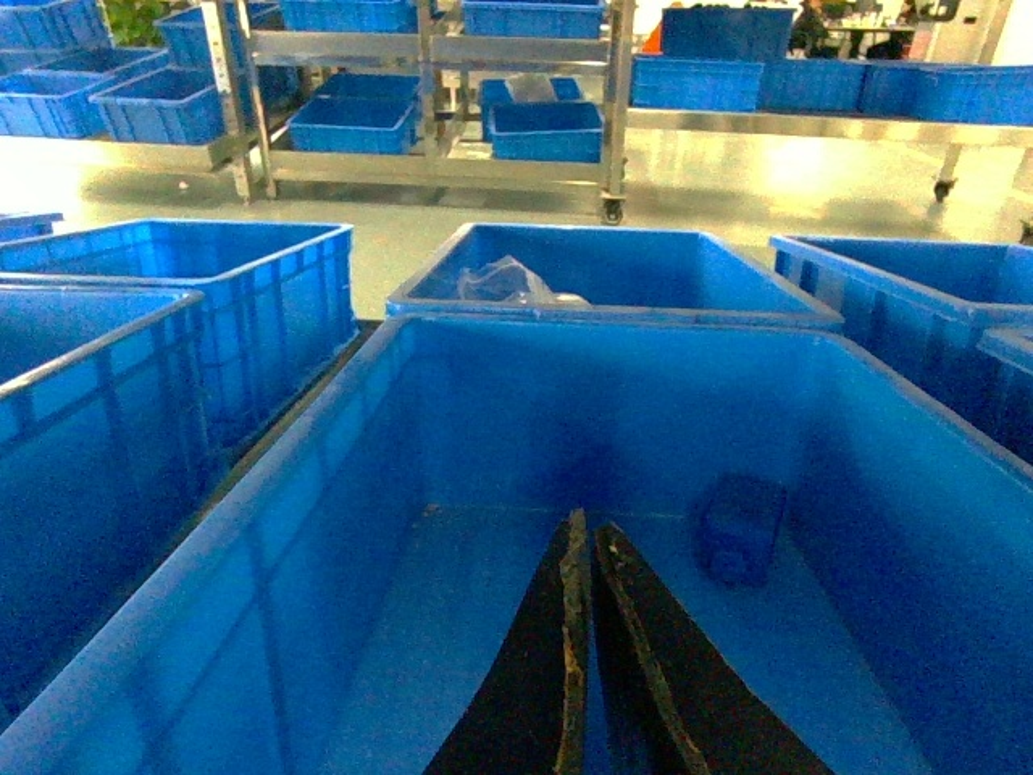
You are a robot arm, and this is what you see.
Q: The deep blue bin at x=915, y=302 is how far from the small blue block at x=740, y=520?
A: Just about 267 mm.
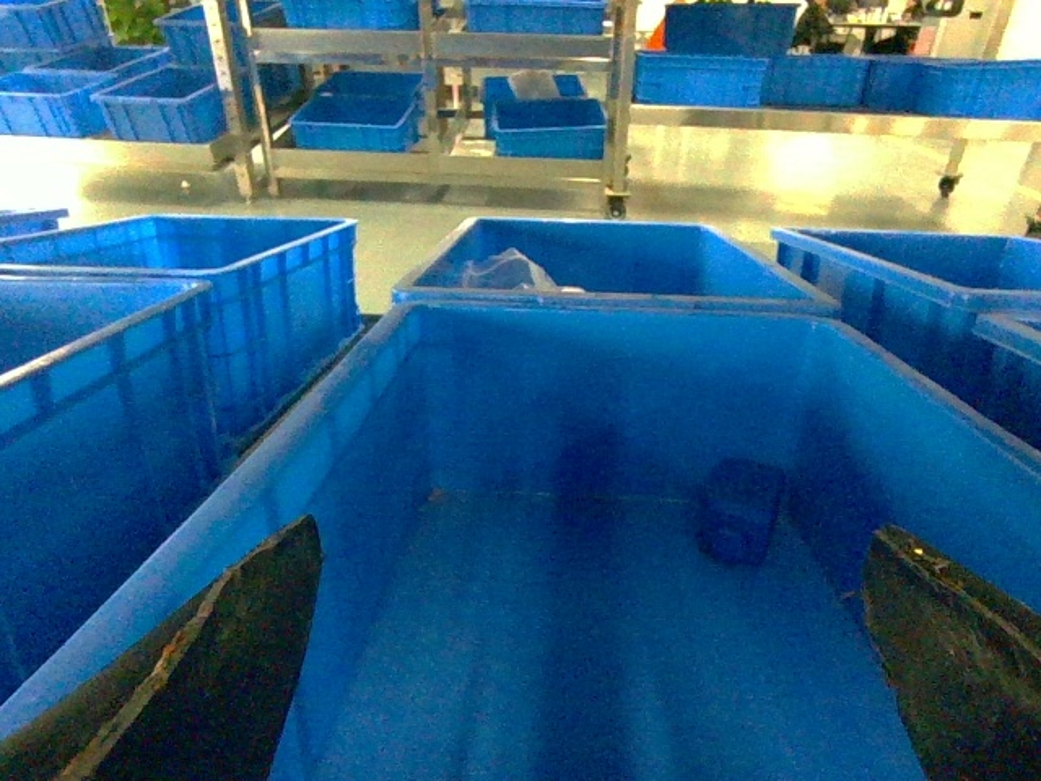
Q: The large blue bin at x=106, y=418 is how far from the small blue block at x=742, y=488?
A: Just about 421 mm.
